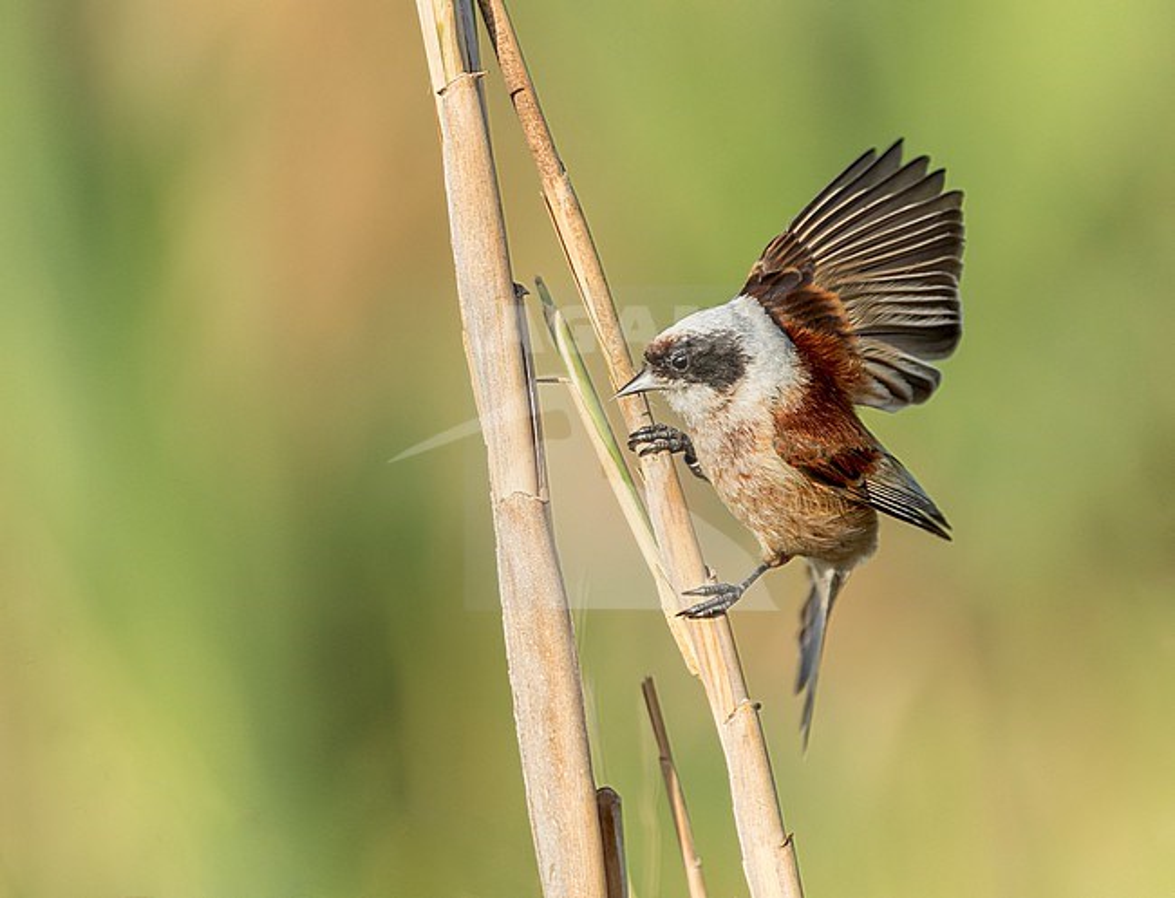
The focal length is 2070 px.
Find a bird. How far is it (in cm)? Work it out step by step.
Location: (817, 380)
Opposite edges: (801, 738), (899, 141)
Size in pixels = √((899 − 801)² + (738 − 141)²) = 605 px
Real size ≈ 14.8 cm
Distance from the camera = focal length × real size ÷ size in pixels = 2070 × 14.8 ÷ 605 = 50.6 cm
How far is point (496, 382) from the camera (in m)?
0.397
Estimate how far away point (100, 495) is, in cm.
57.8
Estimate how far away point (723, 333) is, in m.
0.500
